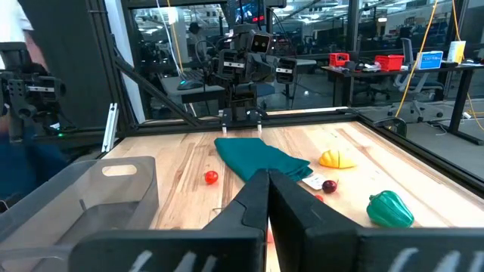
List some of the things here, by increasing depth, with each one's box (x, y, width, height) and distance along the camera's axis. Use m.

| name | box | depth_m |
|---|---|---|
| green bell pepper | [367, 190, 47, 37] | 0.321 |
| clear plastic bin | [0, 157, 159, 115] | 0.324 |
| white paper card | [302, 174, 25, 16] | 0.446 |
| red cherry tomato | [205, 171, 14, 13] | 0.467 |
| yellow toy fruit | [319, 150, 37, 18] | 0.504 |
| teal cloth | [215, 138, 97, 44] | 0.549 |
| red box | [375, 55, 30, 17] | 2.404 |
| blue and white box | [417, 51, 26, 19] | 2.421 |
| red box | [330, 53, 19, 13] | 2.829 |
| gray office chair | [388, 38, 56, 84] | 3.344 |

